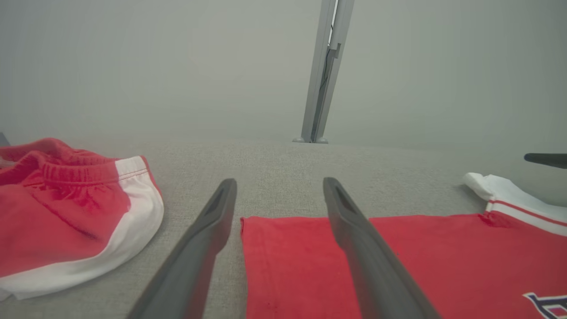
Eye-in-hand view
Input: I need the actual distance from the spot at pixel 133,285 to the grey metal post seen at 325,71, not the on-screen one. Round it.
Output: Somewhere around 57 cm.
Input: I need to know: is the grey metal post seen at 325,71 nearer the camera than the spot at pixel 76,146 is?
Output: no
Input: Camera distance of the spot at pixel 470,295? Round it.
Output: Estimated at 15 cm.
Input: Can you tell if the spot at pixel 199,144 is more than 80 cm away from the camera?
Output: no
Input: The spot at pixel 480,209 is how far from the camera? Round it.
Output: About 24 cm from the camera.
